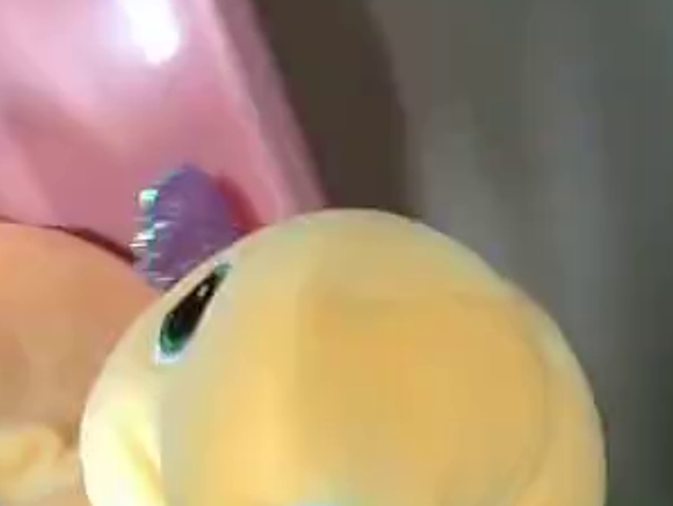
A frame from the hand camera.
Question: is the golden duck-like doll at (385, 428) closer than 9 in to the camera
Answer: Yes

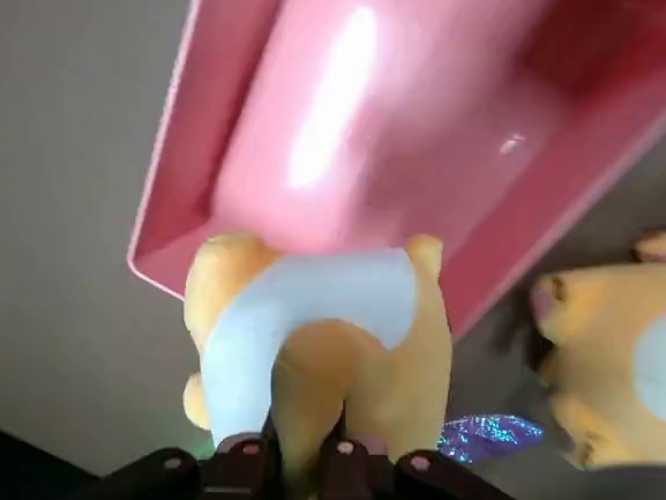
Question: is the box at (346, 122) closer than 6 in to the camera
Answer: No

